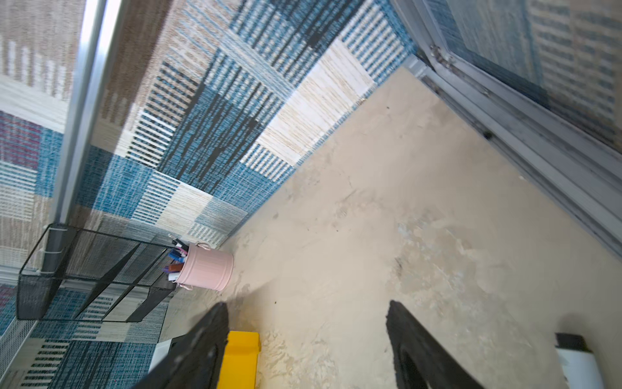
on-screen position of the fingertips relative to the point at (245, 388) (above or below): above
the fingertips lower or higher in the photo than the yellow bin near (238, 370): higher
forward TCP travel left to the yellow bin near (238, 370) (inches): 4.9
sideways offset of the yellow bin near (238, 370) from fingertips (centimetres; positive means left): +10.5
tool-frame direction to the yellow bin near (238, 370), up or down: down
